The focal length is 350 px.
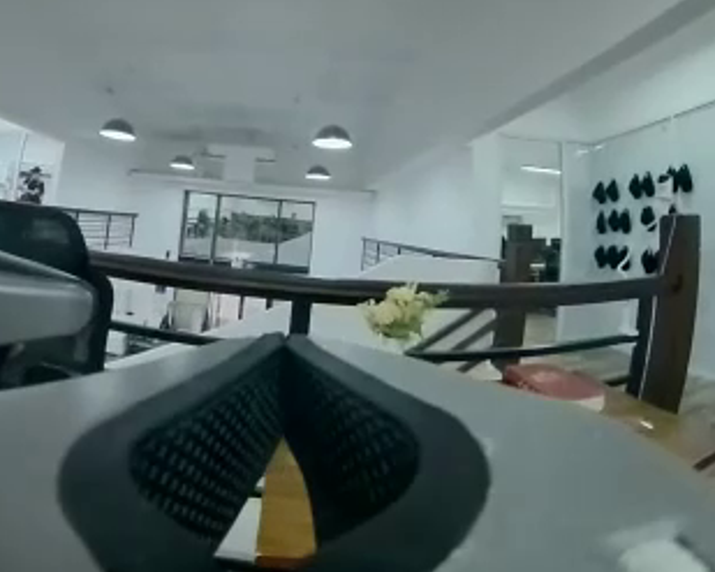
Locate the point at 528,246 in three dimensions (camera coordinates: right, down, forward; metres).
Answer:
(1.359, -0.251, 2.758)

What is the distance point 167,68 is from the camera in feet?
11.484

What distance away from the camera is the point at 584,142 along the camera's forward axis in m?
3.959

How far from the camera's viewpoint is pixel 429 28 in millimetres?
3215

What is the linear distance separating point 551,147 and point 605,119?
2.439ft

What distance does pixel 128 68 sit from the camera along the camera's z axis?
3390 millimetres

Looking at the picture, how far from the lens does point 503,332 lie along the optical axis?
284.4 cm

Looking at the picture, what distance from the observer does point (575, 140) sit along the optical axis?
3969 millimetres

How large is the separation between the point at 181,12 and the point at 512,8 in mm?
3247

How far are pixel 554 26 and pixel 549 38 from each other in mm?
83

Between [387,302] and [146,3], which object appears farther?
[146,3]

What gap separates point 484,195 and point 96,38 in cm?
496.2

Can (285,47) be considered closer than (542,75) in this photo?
No

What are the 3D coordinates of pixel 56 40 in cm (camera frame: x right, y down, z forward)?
(-371.1, -280.7, 256.6)

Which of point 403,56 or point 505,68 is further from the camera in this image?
point 403,56

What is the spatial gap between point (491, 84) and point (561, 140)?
6.570 feet

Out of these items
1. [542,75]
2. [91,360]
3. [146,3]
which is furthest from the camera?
[146,3]

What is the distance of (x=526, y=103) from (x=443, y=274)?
140.0cm

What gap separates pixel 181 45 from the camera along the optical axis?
310.1 cm

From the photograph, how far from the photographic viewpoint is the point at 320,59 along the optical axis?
144.88 inches

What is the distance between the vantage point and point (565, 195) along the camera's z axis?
4.061m

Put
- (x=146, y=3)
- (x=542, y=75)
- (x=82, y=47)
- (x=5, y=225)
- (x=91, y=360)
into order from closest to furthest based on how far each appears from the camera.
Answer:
1. (x=5, y=225)
2. (x=91, y=360)
3. (x=542, y=75)
4. (x=146, y=3)
5. (x=82, y=47)

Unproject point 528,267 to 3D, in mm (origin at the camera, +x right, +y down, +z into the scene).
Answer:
(1348, -91, 2773)
